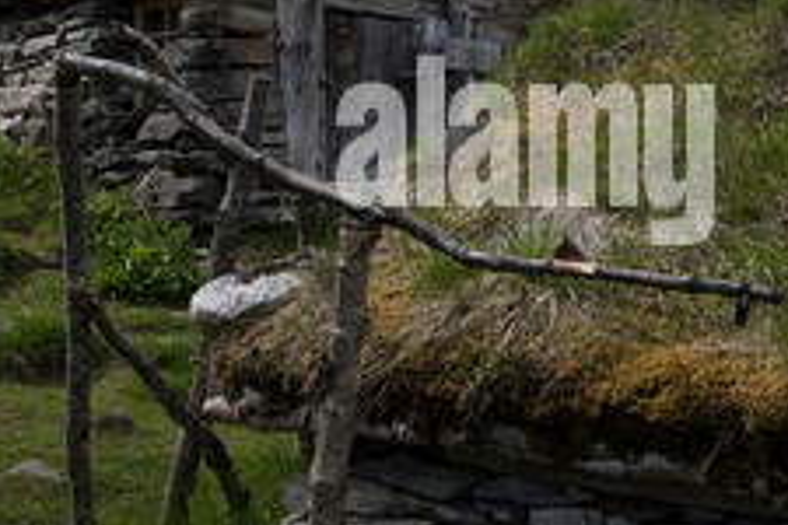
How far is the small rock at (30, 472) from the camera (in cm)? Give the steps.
Opposite edges: (5, 469), (61, 478)
True size: about 28.0 cm
Size in pixels = sqrt((61 - 5)^2 + (478 - 469)^2) = 57 px
Focal length: about 1070 px
Distance = focal length * true size / size in pixels = 1070 * 28.0 / 57 = 525.6 cm
